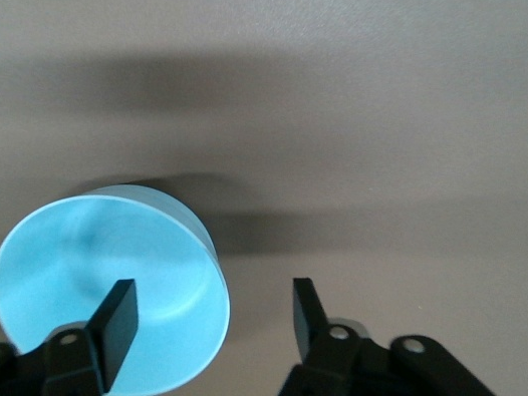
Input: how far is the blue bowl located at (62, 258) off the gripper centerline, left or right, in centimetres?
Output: It comes to 9.6 cm to the left.
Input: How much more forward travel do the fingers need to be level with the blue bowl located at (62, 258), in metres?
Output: 0.071 m.
